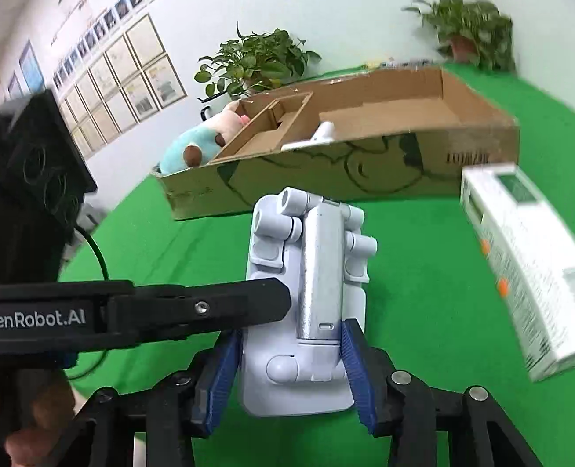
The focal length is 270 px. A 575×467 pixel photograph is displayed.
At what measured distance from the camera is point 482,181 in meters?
0.178

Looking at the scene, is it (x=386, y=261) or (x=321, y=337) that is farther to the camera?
(x=386, y=261)

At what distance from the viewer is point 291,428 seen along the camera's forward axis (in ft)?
0.414

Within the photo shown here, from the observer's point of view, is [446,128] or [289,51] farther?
[289,51]

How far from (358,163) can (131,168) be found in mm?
2168

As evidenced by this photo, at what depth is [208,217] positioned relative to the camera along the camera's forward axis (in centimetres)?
33.9

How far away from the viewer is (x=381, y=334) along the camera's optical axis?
15.7 cm

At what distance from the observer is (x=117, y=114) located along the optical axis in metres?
1.551

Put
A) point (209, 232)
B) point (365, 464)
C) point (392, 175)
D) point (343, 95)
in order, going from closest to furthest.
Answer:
point (365, 464), point (392, 175), point (209, 232), point (343, 95)

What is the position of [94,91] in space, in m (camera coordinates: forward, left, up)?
(1.436, 1.449, 1.114)

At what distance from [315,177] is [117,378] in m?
0.274

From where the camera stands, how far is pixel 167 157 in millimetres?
318

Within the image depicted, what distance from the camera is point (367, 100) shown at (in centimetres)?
48.6

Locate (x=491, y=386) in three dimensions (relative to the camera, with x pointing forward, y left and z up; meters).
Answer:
(0.102, -0.118, -0.085)

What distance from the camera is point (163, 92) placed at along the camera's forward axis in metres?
1.380

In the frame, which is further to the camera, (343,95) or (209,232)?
(343,95)

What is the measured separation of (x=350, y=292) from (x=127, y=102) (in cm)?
200.3

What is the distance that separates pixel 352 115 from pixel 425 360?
0.448 m

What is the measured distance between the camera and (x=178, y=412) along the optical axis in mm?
57

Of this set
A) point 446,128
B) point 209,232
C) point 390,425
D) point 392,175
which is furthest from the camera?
point 209,232

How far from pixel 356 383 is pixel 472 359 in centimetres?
9.9

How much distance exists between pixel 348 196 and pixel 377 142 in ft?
0.219

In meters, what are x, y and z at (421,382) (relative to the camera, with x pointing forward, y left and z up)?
(0.066, -0.041, -0.045)
